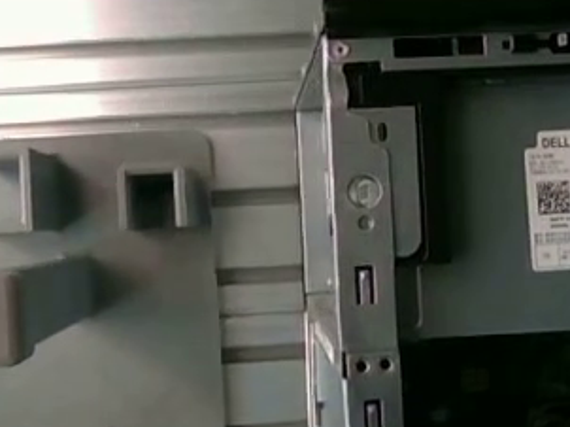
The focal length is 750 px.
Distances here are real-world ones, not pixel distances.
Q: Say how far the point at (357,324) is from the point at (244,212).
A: Approx. 177 millimeters
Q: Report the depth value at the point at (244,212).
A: Approx. 382 millimeters
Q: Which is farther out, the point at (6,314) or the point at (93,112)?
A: The point at (93,112)
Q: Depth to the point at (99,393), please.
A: Approx. 371 millimeters
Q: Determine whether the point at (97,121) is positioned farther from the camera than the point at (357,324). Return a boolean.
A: True
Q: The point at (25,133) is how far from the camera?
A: Approx. 378 millimeters
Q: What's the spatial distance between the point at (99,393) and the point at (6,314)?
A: Approx. 149 millimeters
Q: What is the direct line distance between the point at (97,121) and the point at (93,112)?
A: Approx. 5 millimeters
